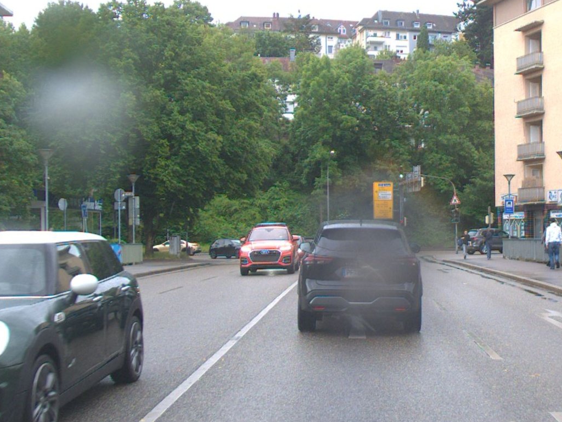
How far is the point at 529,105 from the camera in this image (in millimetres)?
58319

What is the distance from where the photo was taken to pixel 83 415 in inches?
286

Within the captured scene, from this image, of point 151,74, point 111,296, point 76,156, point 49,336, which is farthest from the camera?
point 151,74

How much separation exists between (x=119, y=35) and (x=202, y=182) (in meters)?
9.68

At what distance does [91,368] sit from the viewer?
7481mm

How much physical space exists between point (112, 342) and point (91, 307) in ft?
1.39

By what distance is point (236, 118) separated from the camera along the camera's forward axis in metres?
60.3

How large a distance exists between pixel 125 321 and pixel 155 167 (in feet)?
162

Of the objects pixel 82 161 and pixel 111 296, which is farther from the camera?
pixel 82 161

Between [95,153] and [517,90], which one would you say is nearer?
[95,153]

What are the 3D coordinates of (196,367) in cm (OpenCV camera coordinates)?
(-90, 161, 970)

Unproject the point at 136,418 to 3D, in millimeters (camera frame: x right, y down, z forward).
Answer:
(-1122, 1556, 7112)

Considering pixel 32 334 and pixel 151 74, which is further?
pixel 151 74

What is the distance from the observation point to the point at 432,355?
10.4 m

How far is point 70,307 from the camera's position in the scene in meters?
7.27

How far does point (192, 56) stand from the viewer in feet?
193

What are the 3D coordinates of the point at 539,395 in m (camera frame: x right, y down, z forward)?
(2.31, 1.58, 7.73)

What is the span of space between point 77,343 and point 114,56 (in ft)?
161

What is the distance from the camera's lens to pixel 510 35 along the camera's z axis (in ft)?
203

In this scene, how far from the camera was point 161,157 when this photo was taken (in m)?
53.8

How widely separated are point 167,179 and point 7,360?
155 ft

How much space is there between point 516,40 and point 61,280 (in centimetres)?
5710

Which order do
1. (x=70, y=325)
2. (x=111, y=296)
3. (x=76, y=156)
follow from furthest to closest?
1. (x=76, y=156)
2. (x=111, y=296)
3. (x=70, y=325)
